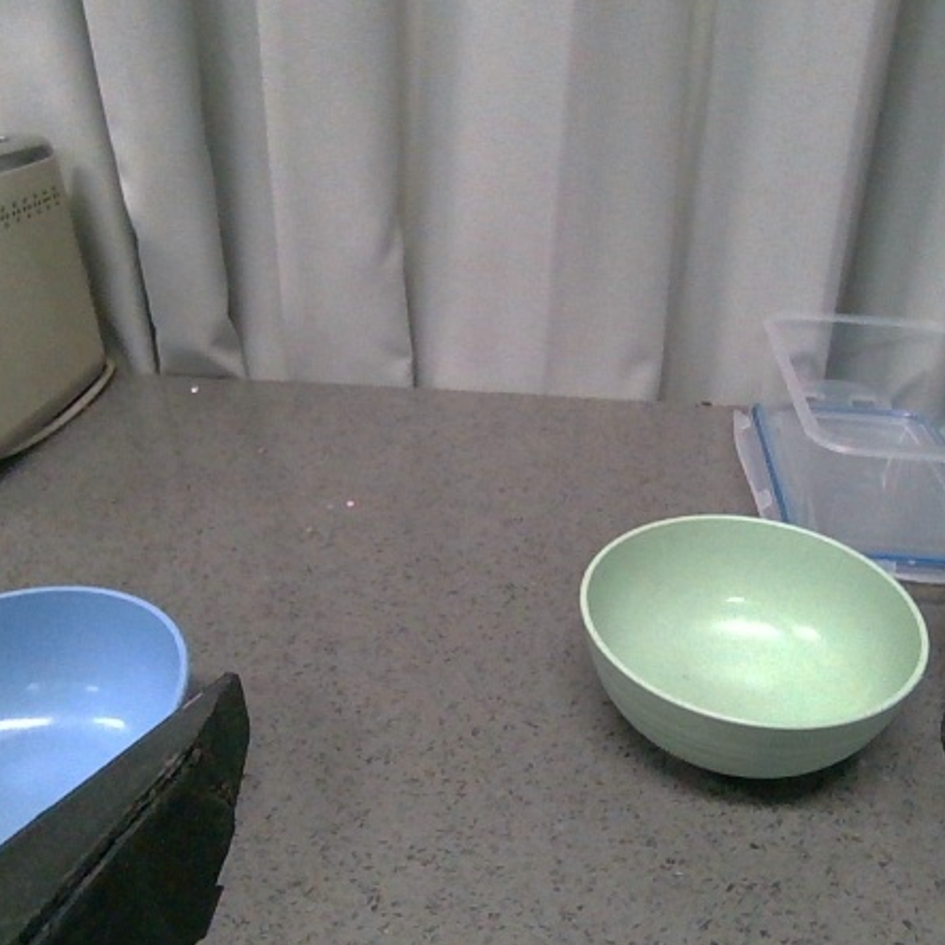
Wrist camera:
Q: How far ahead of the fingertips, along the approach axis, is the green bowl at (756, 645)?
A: It's 23.5cm.
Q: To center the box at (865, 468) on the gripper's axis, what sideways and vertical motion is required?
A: Shift 17.5cm right and 13.3cm down.
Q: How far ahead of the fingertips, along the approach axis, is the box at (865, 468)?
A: It's 31.4cm.
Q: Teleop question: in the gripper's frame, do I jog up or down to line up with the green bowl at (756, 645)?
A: It's down in the gripper's frame.
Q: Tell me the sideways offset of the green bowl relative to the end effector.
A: 10.7cm right, more or less.
